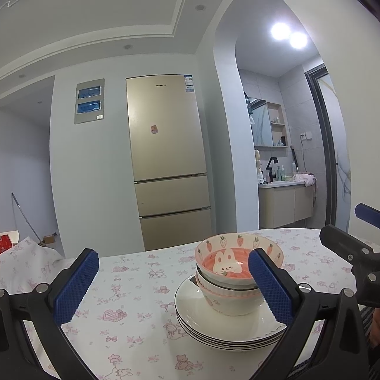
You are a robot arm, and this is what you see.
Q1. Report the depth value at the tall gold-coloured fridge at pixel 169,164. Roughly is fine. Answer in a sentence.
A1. The depth is 4 feet.

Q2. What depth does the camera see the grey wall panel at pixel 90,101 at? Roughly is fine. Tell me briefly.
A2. Close to 5 feet.

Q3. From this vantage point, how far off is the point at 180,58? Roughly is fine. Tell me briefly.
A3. Roughly 6 feet from the viewpoint.

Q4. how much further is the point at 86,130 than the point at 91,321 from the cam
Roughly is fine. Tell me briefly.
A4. By about 4 feet.

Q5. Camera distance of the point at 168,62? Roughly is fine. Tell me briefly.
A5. Looks like 6 feet.

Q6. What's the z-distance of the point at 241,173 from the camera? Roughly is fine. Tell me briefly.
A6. 5 feet from the camera.

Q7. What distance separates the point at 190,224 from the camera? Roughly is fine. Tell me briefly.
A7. Maybe 4 feet.

